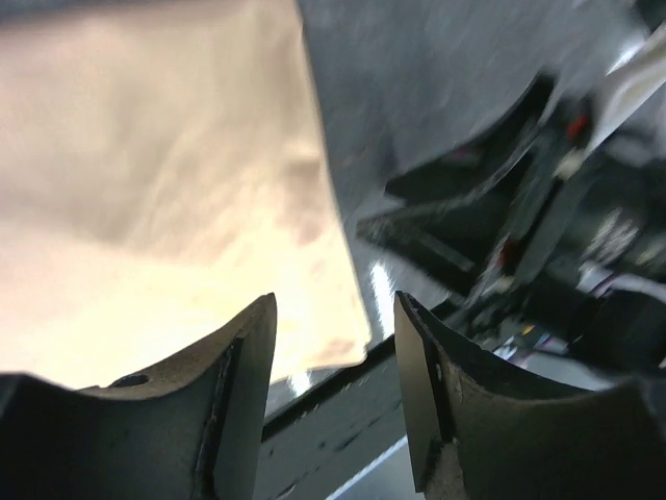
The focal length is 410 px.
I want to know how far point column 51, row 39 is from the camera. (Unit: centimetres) 17.1
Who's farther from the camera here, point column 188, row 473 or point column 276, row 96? point column 276, row 96
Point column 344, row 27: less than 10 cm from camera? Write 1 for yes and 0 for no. 0
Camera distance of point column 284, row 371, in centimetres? 30.7
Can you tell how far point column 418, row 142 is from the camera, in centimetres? 30.2
